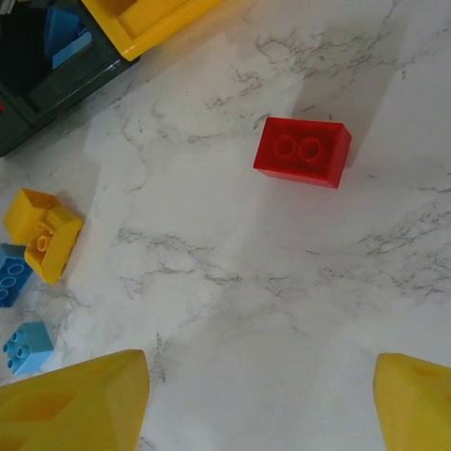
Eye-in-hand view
<question>If we want the gripper closer to the red lego at (300, 150), do we nudge it right or left?</question>
<answer>Right.</answer>
<question>Determine whether the small blue brick at (1, 282) lies to the right or left of the gripper in image coordinates.</question>
<answer>Left.</answer>
<question>In comparison to the small blue brick at (1, 282), how is the red lego at (300, 150) placed relative to the camera: closer or farther?</question>
<answer>Closer.</answer>
